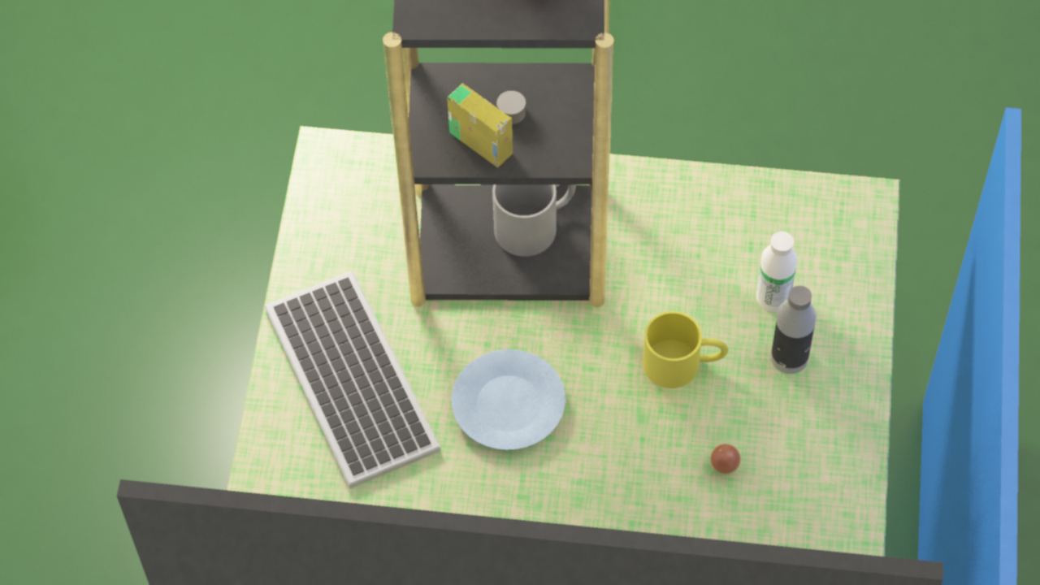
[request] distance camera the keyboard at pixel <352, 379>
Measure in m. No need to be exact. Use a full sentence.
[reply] From the look of it, the keyboard at pixel <352, 379> is 3.1 m from the camera.
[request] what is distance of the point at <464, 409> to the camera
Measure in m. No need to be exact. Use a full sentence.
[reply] From the lens, the point at <464, 409> is about 3.1 m away.
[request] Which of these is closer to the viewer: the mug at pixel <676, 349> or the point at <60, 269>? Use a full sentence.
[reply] In the comparison between the mug at pixel <676, 349> and the point at <60, 269>, the closer to the camera is the mug at pixel <676, 349>.
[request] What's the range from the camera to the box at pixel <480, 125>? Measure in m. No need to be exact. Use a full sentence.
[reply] The z-distance from the camera to the box at pixel <480, 125> is 2.9 m.
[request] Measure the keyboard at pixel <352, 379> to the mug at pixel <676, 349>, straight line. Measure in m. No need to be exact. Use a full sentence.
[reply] The segment joining the keyboard at pixel <352, 379> and the mug at pixel <676, 349> has a length of 0.4 m.
